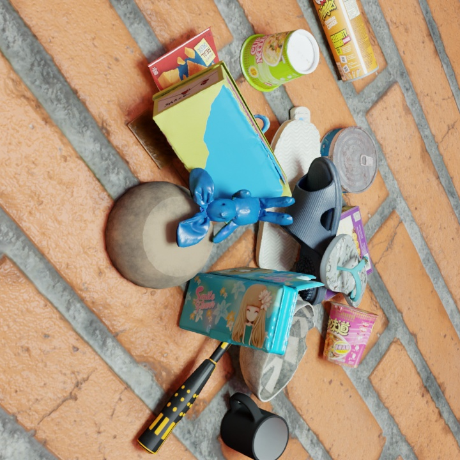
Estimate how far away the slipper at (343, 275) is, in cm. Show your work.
Opposite edges: (350, 234), (350, 305)
Actual size parallel to the image plane ≈ 12.3 cm
Size in the image = 305 − 234 = 71 px
Focal length ≈ 590 px
Depth = focal length × actual size / size in the image = 590 × 12.3 / 71 = 102.2 cm
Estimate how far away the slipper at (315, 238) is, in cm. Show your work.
Opposite edges: (328, 158), (300, 296)
Actual size parallel to the image plane ≈ 23.7 cm
Size in the image = √((328 − 300)² + (296 − 158)²) = 141 px
Depth = focal length × actual size / size in the image = 590 × 23.7 / 141 = 99.2 cm
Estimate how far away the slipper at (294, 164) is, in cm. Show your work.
Opposite edges: (302, 120), (277, 270)
Actual size parallel to the image plane ≈ 26.7 cm
Size in the image = √((302 − 277)² + (270 − 120)²) = 152 px
Depth = focal length × actual size / size in the image = 590 × 26.7 / 152 = 103.6 cm
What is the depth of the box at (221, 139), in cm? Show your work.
Opposite edges: (205, 69), (287, 196)
Actual size parallel to the image plane ≈ 22.8 cm
Size in the image = √((287 − 205)² + (196 − 69)²) = 151 px
Depth = focal length × actual size / size in the image = 590 × 22.8 / 151 = 89.1 cm
